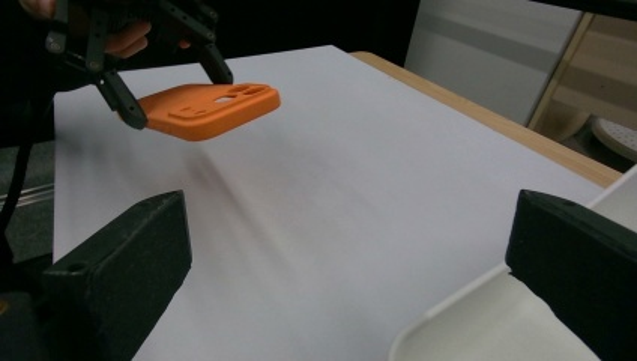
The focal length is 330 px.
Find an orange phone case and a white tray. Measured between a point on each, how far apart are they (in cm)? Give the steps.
Orange phone case: pixel (193, 112), depth ≈ 20.6 cm
White tray: pixel (492, 324), depth ≈ 21.2 cm
Offset across the image ≈ 23.7 cm
Depth offset = 21.2 − 20.6 = 0.6 cm
Total distance = √(offset across the image² + depth offset²) = √(23.7² + 0.6²) = 23.7 cm
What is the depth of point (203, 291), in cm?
23.1
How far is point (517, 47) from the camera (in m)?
1.303
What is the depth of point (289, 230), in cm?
28.0
